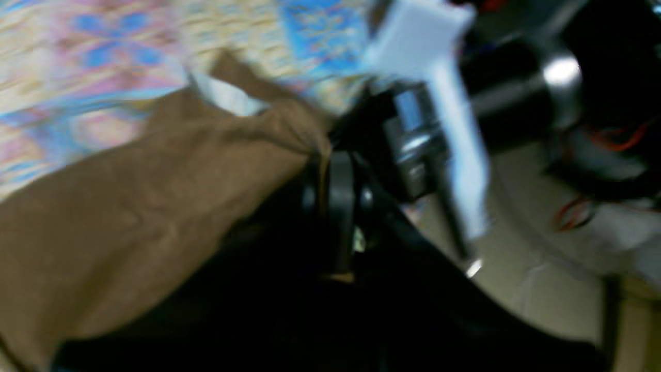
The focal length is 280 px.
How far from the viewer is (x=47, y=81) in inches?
6.61

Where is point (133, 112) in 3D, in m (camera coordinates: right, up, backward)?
(-0.131, 0.049, -0.180)

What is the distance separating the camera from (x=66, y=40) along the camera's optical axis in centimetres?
17.8

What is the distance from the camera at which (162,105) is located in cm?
18.8

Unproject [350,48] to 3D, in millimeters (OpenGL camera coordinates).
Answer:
(14, 132, -266)

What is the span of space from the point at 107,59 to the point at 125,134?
0.055 m

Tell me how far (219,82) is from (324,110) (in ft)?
0.269

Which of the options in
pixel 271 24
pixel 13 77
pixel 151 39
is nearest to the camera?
pixel 13 77

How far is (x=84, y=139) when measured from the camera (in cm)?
16.7

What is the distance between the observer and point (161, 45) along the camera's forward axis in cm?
20.0

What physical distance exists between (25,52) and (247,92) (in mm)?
131

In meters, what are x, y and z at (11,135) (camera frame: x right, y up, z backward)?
(-0.183, 0.030, -0.154)

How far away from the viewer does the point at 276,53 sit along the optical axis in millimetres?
234

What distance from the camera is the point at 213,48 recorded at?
21.4cm

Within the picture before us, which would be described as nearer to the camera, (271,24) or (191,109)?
(191,109)

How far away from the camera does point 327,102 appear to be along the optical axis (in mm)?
239

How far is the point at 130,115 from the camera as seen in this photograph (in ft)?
0.589

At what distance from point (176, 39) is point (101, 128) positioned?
8.5cm

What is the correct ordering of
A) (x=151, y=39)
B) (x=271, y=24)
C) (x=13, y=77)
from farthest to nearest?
(x=271, y=24)
(x=151, y=39)
(x=13, y=77)

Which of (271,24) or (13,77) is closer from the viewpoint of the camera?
(13,77)

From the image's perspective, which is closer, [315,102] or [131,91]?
[131,91]

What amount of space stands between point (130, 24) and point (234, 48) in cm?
7.0

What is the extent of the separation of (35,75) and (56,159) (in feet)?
0.185
